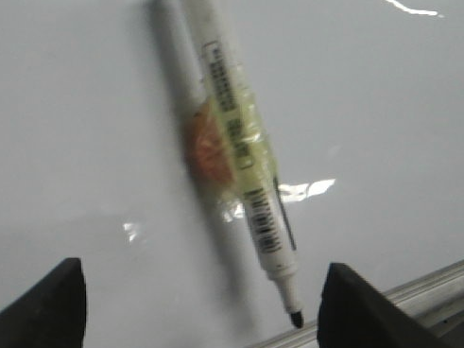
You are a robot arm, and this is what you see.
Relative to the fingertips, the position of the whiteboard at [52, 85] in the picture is higher.
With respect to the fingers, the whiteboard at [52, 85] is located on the left.
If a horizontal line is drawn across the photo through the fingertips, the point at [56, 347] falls below it.
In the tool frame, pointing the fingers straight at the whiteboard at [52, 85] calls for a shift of 1.9 inches left and 1.6 inches up.
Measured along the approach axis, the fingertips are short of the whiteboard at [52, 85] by 2.2 inches.
